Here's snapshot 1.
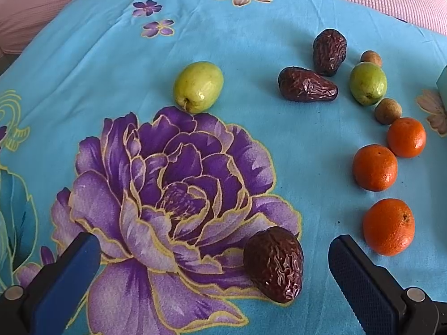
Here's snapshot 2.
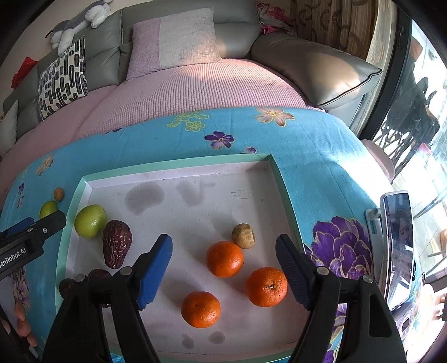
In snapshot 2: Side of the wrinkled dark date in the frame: left.
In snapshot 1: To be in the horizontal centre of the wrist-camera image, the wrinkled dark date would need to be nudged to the left.
